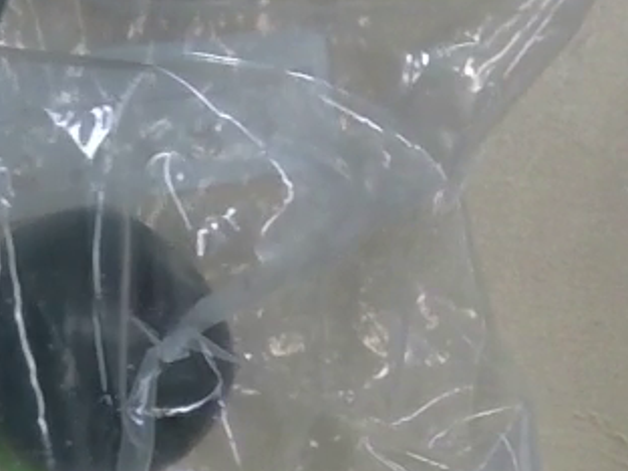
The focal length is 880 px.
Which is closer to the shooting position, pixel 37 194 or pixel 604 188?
pixel 37 194

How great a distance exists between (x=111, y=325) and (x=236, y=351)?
0.115 ft

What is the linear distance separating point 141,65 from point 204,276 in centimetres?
6.0

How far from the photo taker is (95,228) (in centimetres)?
23.8

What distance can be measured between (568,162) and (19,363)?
0.169 metres

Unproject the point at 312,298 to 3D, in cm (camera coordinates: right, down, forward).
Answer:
(0.0, 1.8, 24.9)

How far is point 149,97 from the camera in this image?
9.60 inches

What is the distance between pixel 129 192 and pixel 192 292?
3.2 centimetres

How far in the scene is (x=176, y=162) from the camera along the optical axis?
24.4cm

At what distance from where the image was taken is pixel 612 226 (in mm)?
269

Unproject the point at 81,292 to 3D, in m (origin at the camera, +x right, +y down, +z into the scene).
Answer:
(-0.063, 0.016, 0.234)

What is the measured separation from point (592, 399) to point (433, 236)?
70 millimetres

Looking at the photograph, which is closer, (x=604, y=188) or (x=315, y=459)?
(x=315, y=459)

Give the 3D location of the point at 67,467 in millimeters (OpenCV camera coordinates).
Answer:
(-67, 63, 228)

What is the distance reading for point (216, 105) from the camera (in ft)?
0.808

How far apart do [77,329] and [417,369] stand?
97 mm

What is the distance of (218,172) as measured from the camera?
0.246 metres

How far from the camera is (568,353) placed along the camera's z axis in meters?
0.263

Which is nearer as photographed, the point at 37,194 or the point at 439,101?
the point at 37,194

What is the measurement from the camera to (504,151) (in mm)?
264

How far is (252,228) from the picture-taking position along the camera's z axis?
0.247 meters
